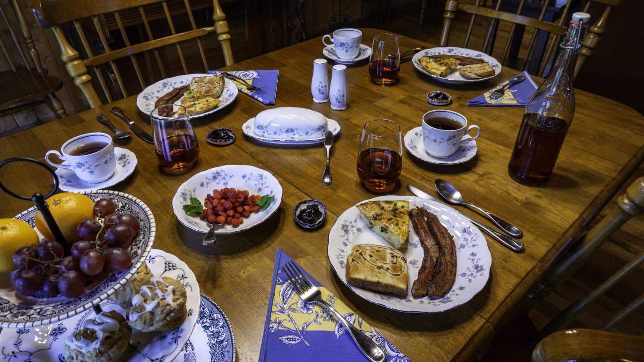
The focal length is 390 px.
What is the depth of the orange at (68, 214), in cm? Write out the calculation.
Edge pixels: (34, 215), (94, 215)
Physical span across the view ≈ 7.9 cm
Span in pixels = 94 − 34 = 60 px
Depth = focal length × physical span ÷ span in pixels = 390 × 7.9 ÷ 60 = 51.4 cm
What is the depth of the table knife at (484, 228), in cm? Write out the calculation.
Edge pixels: (408, 190), (524, 249)
Physical span across the view ≈ 28.4 cm
Span in pixels = √((524 − 408)² + (249 − 190)²) = 130 px
Depth = focal length × physical span ÷ span in pixels = 390 × 28.4 ÷ 130 = 85.2 cm
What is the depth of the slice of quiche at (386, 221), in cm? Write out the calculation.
Edge pixels: (356, 206), (409, 206)
Physical span across the view ≈ 11.8 cm
Span in pixels = 409 − 356 = 53 px
Depth = focal length × physical span ÷ span in pixels = 390 × 11.8 ÷ 53 = 86.8 cm
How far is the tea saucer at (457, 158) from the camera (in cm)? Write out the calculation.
Edge pixels: (403, 141), (476, 154)
Physical span across the view ≈ 20.8 cm
Span in pixels = √((476 − 403)² + (154 − 141)²) = 74 px
Depth = focal length × physical span ÷ span in pixels = 390 × 20.8 ÷ 74 = 109.6 cm
